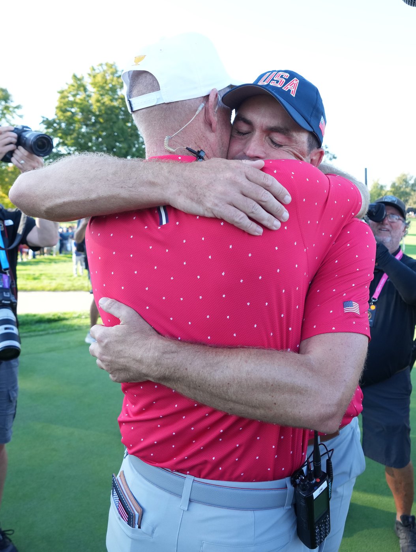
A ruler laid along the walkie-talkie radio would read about 0.2 m.
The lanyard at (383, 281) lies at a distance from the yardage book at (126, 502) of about 1.5 m.
